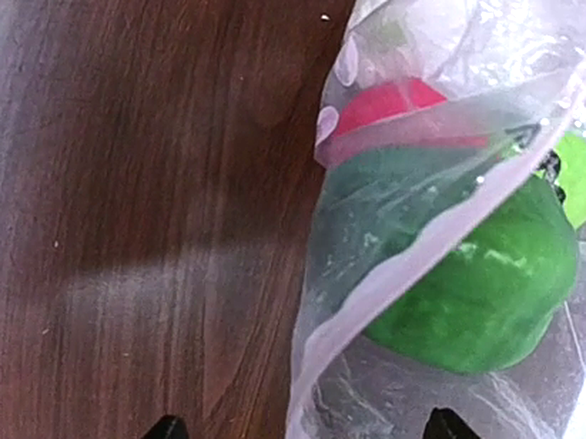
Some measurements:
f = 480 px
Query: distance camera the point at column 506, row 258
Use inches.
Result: 5.1
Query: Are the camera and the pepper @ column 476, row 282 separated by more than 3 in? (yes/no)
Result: Yes
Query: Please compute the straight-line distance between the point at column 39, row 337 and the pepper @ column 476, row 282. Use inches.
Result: 8.7
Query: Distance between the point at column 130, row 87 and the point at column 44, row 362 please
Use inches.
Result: 6.2
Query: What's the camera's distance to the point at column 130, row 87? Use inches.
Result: 9.2
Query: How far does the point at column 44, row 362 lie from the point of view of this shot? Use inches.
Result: 9.3
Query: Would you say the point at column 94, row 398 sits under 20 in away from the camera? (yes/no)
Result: Yes
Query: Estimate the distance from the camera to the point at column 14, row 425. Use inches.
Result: 9.2
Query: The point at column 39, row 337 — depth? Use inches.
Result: 9.2
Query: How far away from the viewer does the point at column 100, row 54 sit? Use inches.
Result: 8.8
